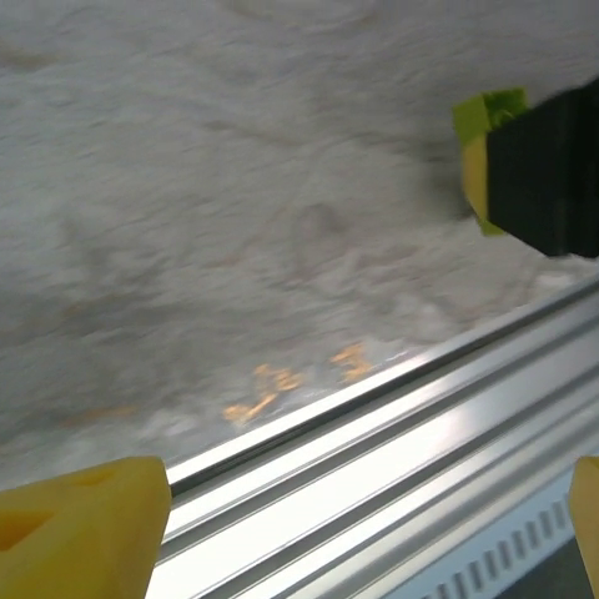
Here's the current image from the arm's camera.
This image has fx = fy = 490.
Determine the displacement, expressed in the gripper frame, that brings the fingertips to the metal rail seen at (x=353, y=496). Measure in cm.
left 0.6, then down 11.6, then forward 10.4
